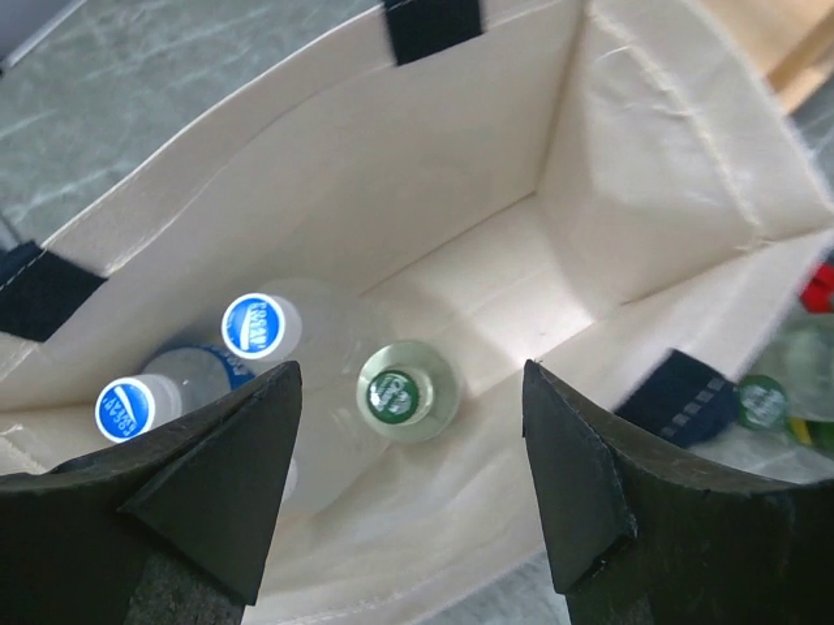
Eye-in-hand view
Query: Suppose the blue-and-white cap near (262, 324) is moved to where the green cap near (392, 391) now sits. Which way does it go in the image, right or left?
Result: Right.
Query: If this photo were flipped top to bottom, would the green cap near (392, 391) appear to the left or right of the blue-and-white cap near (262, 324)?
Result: Right.
